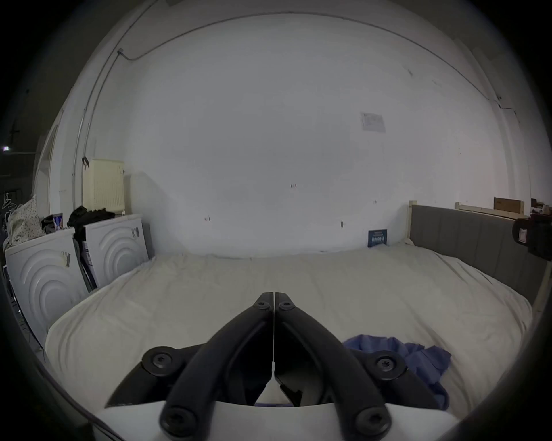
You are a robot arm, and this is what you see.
the spot at pixel <369, 195> z-depth:
43 inches
estimated depth of the spot at pixel <398, 152>:
40 inches
closer: the spot at pixel <149, 174> or the spot at pixel <241, 273>:
the spot at pixel <241, 273>
distance between the spot at pixel <398, 152> and the spot at pixel <266, 201>:
46 inches
the spot at pixel <188, 129> z-depth:
42 inches
distance camera to the spot at pixel <381, 182>:
42 inches
d(the spot at pixel <188, 129>, the spot at pixel <149, 174>):
21 inches
the spot at pixel <266, 201> camera depth:
44 inches
